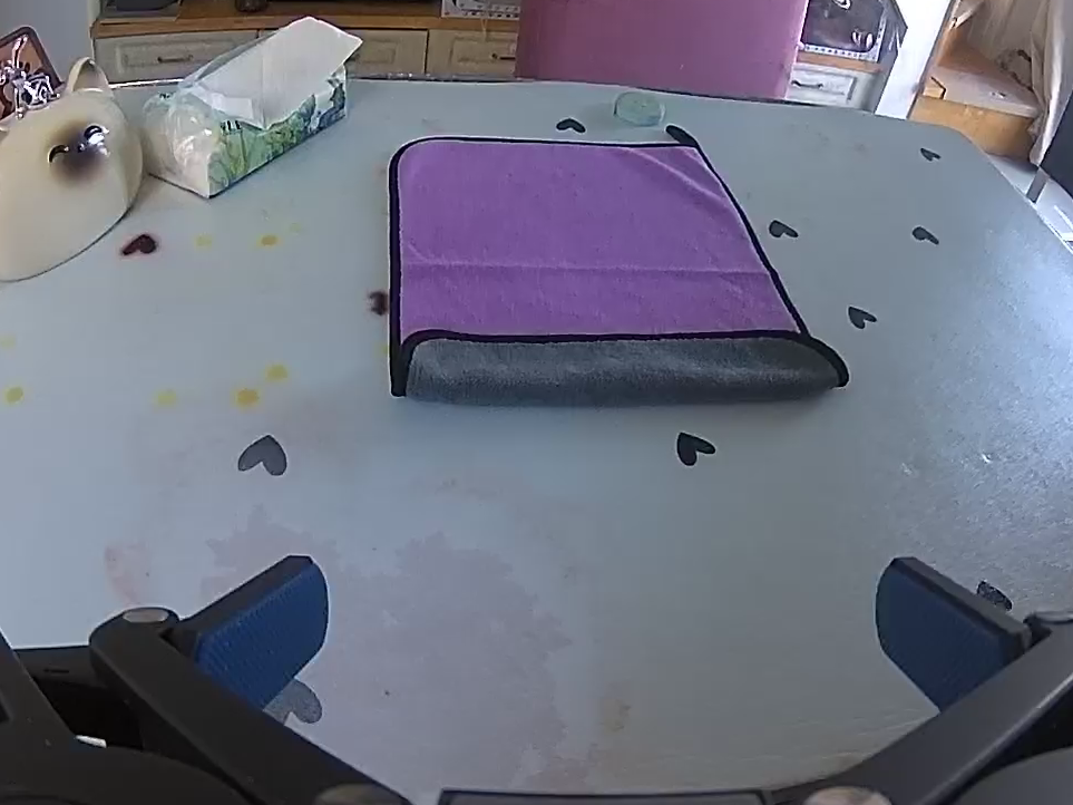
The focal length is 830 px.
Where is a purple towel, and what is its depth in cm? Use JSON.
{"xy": [550, 269], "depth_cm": 60.0}
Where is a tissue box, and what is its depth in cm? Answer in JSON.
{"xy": [254, 103], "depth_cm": 60.9}
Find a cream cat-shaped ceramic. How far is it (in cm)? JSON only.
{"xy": [31, 188], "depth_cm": 46.8}
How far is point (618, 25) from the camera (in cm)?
197.8
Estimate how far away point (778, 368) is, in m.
0.550
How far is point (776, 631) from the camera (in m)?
0.422
